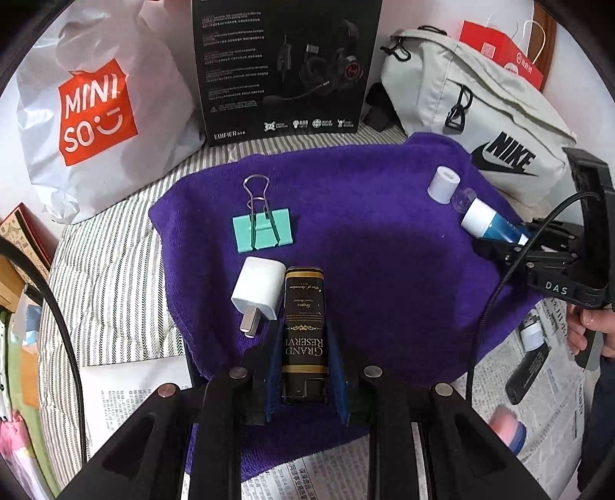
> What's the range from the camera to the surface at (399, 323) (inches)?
~5.9 inches
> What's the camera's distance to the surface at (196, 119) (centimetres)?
~22.6 centimetres
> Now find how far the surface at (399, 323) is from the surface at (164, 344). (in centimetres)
~16.4 centimetres
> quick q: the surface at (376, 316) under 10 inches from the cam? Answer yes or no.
yes
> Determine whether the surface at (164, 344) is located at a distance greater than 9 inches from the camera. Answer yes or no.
no
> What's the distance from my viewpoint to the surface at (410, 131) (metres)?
~0.285 metres
